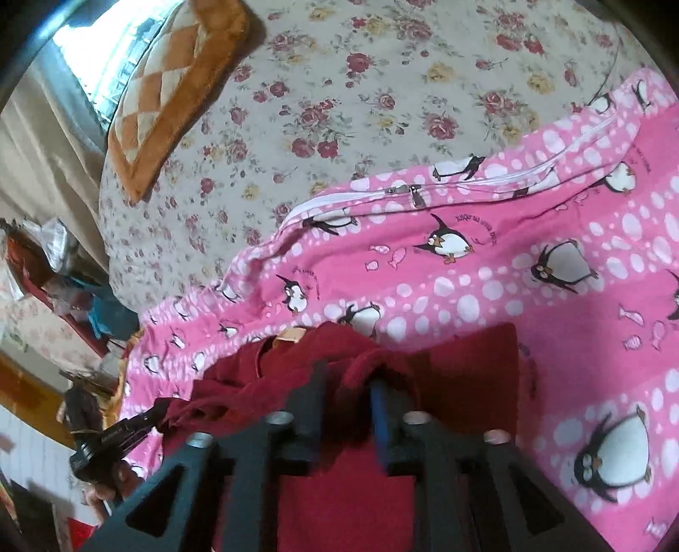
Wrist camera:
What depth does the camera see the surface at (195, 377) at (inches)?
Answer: 17.7 in.
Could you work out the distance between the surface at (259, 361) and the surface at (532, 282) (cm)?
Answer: 29.4 cm or so.
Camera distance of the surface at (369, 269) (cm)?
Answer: Its depth is about 25.0 cm.
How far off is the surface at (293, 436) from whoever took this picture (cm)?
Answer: It's about 7.5 cm away.
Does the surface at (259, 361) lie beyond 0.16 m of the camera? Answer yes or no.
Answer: yes
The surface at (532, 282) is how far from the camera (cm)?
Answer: The depth is 15.7 cm.
